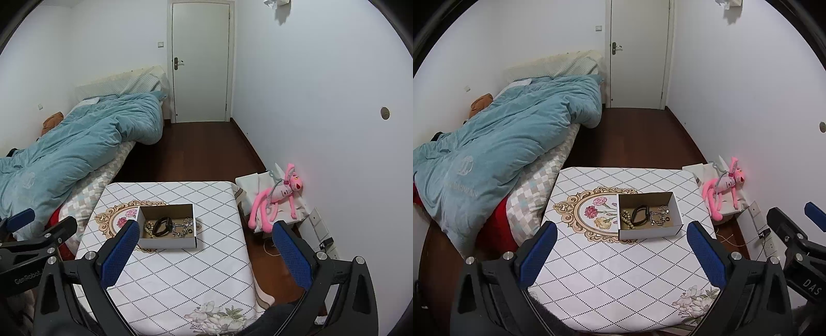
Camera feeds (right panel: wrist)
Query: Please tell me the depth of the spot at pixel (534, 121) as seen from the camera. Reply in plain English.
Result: Its depth is about 0.593m.
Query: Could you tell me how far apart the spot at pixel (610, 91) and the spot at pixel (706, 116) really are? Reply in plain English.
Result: Close to 1.482m.
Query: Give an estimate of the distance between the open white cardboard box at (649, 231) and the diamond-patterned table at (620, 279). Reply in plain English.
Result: About 0.154m apart.
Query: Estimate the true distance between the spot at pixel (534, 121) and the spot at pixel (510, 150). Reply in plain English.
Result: ~0.197m
